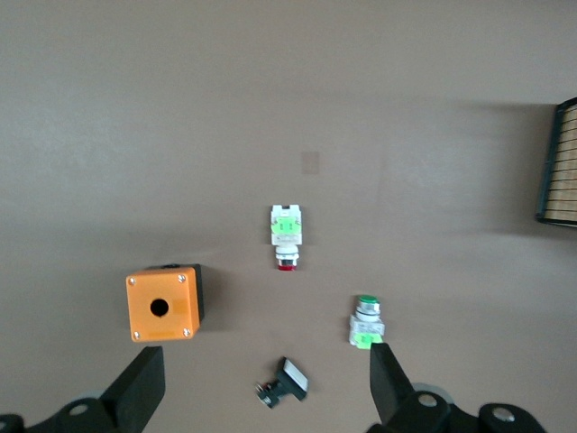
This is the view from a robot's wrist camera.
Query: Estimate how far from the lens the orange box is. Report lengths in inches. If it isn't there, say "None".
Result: 16.4 inches
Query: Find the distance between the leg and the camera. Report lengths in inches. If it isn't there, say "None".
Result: None
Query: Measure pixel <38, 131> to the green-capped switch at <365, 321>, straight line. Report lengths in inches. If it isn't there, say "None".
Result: 19.0 inches
